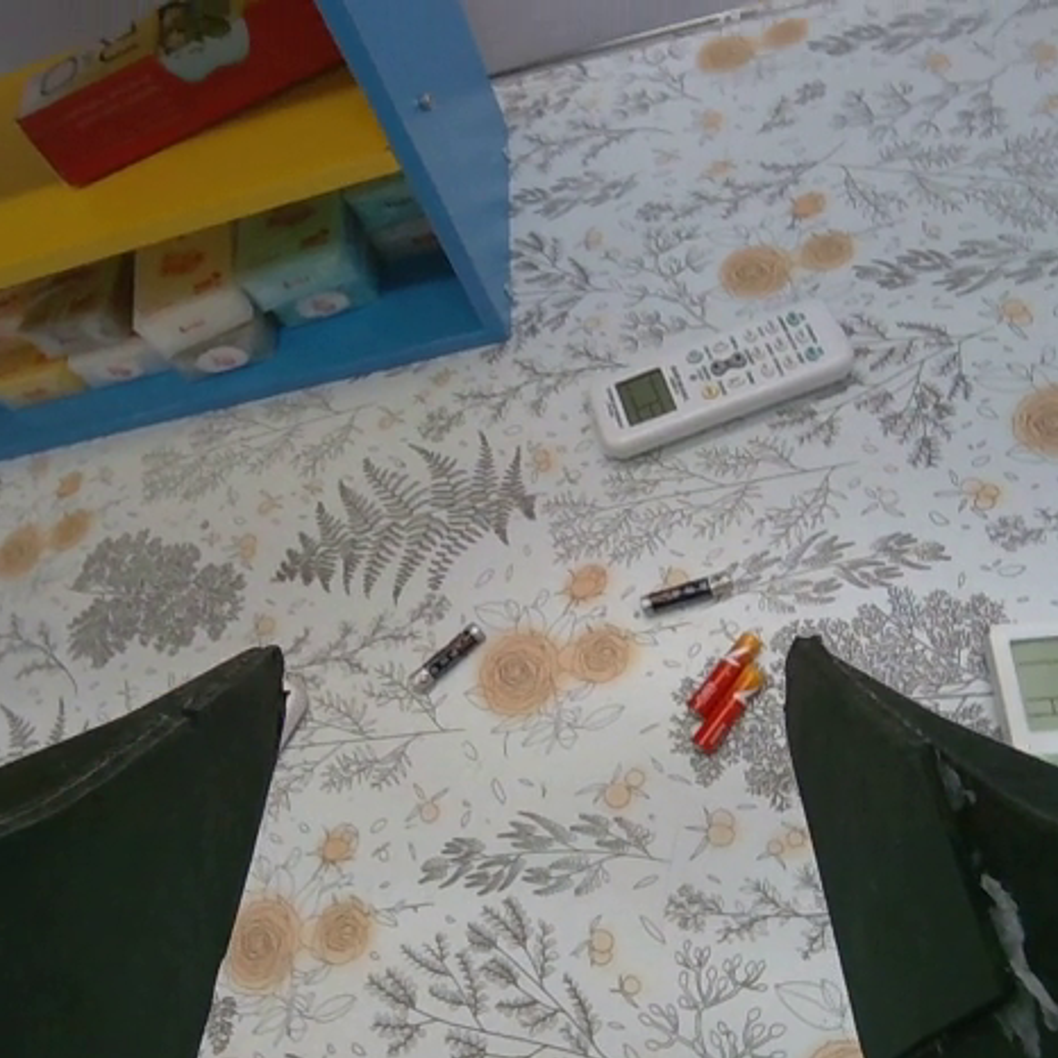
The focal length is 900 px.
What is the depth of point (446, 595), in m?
0.466
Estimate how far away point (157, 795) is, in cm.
10.1
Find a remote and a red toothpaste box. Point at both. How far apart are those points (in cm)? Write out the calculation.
Remote: at (729, 375), depth ~ 45.1 cm
Red toothpaste box: at (155, 85), depth ~ 45.1 cm
Offset across the image ~ 32.8 cm
Depth offset = 45.1 - 45.1 = 0.0 cm
Distance = sqrt(offset across the image**2 + depth offset**2) = sqrt(32.8**2 + 0.0**2) = 32.8 cm
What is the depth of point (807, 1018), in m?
0.332
